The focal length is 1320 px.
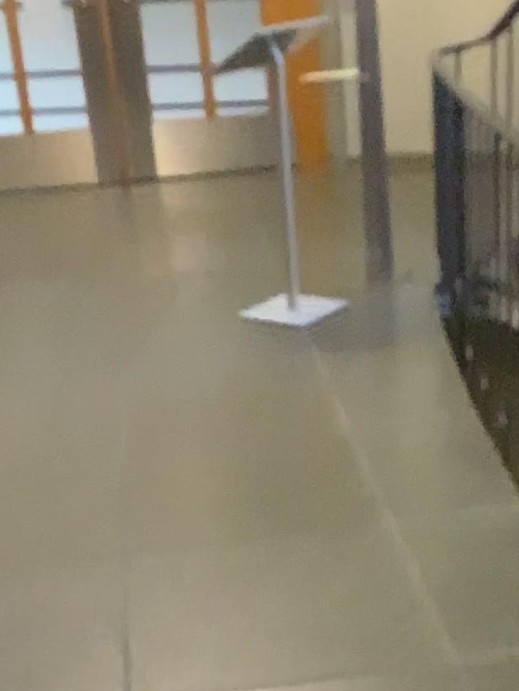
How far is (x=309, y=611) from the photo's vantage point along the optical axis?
2.90m

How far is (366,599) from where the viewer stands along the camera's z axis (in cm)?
294

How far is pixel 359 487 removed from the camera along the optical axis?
351 centimetres

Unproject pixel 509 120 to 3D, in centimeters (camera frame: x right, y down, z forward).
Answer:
(85, -77, 453)

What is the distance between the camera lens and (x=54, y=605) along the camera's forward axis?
303 centimetres

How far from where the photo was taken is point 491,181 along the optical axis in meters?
3.38

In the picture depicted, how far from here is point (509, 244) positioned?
3.35m

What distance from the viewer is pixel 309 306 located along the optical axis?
501 centimetres

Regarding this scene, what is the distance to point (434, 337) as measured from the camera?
15.3ft

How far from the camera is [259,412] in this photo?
13.4ft
